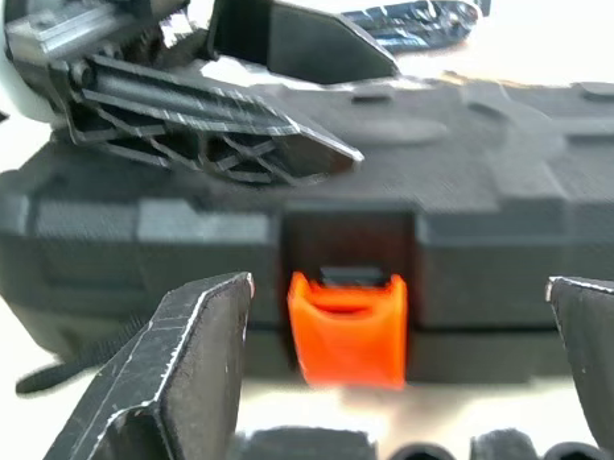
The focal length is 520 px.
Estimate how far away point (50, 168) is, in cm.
15.6
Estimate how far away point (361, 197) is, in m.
0.14
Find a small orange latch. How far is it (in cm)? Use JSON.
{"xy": [347, 326], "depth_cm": 13.2}
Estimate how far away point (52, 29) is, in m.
0.13
